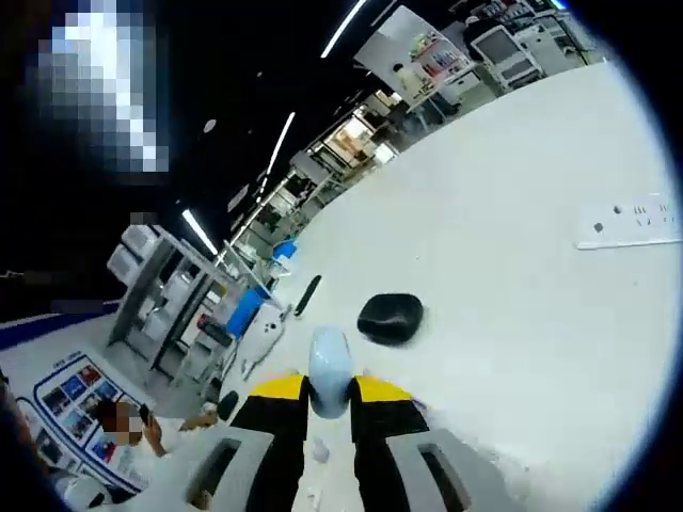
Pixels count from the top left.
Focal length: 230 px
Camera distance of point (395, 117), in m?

3.954

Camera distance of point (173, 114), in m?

1.480

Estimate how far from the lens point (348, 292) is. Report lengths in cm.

40.0

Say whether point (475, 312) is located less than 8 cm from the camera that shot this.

no

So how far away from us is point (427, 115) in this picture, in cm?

273.9

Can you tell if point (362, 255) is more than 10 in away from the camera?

yes

